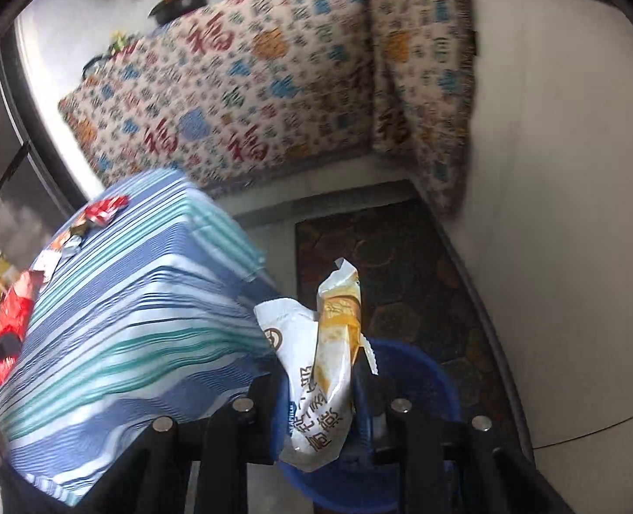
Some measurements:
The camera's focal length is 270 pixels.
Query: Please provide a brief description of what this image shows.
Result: A two-jawed gripper holds a crumpled wrapper above a round bin, beside a cloth-covered surface with several packets on it and a patterned cover in the background.
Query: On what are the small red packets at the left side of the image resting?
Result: A striped cloth
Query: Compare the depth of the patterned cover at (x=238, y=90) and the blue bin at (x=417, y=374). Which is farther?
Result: the patterned cover
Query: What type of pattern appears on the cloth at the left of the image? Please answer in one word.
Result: Stripes
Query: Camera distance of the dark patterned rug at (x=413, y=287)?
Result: approximately 71.5 cm
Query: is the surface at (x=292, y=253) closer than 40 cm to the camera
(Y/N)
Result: N
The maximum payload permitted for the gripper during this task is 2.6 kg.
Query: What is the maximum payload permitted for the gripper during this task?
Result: 2.6 kg
